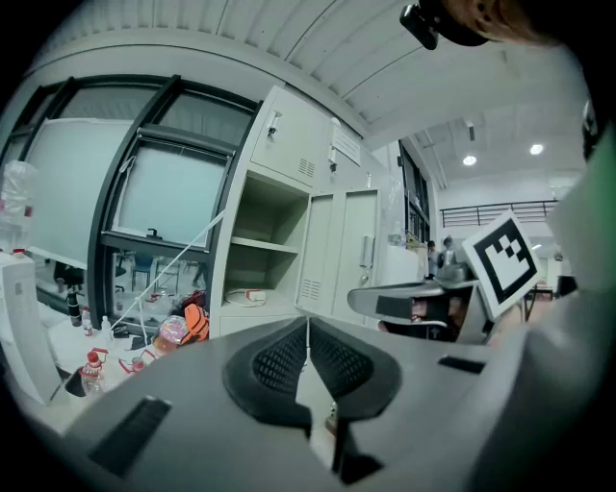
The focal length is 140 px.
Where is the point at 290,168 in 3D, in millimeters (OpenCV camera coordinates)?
(-64, -282, 490)

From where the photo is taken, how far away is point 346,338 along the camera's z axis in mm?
73

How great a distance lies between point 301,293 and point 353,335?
1.485 feet

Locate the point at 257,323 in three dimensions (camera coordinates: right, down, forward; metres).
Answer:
(-0.161, 0.249, 0.419)

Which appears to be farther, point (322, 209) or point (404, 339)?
point (322, 209)

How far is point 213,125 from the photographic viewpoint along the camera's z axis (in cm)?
96.8

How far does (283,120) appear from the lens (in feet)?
1.54

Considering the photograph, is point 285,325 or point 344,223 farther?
point 344,223

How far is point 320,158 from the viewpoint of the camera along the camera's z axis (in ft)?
1.87

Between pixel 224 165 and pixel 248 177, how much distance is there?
2.839 feet

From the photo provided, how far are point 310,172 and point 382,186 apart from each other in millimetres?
606

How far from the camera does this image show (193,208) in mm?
894

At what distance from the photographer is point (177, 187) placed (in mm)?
818

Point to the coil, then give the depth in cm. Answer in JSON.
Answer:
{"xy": [247, 297], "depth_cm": 49.7}

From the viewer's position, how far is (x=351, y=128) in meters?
1.50

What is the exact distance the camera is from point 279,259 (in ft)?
2.35

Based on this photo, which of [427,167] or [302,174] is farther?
[427,167]

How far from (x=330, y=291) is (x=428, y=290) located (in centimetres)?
35.0
